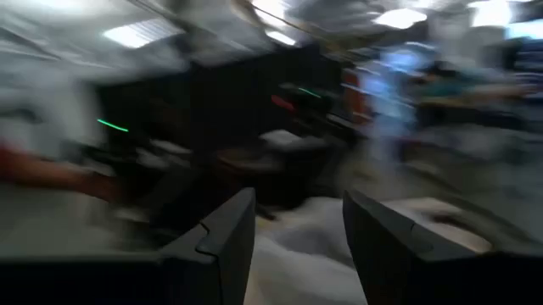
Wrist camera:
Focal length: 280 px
[request] The point at (409, 107) is how far from the camera?
[reply] That's 3.52 m.
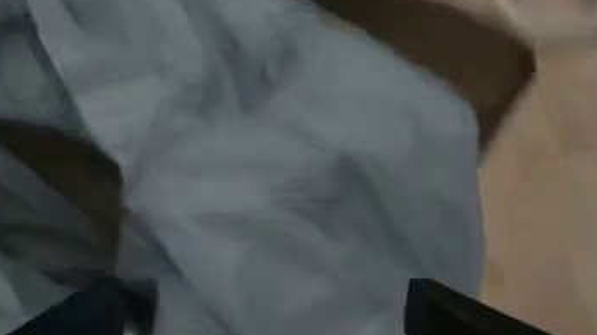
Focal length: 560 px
[request] The point at (513, 286) is how far from the camera?
[reply] That's 0.39 m.
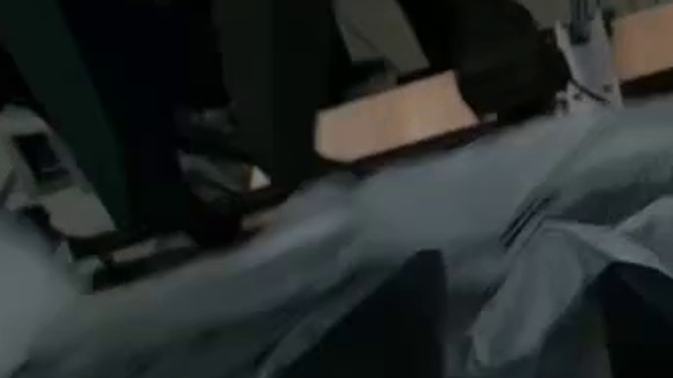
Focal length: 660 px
[request] The point at (502, 35) is how far from the camera?
[reply] That's 0.49 m.
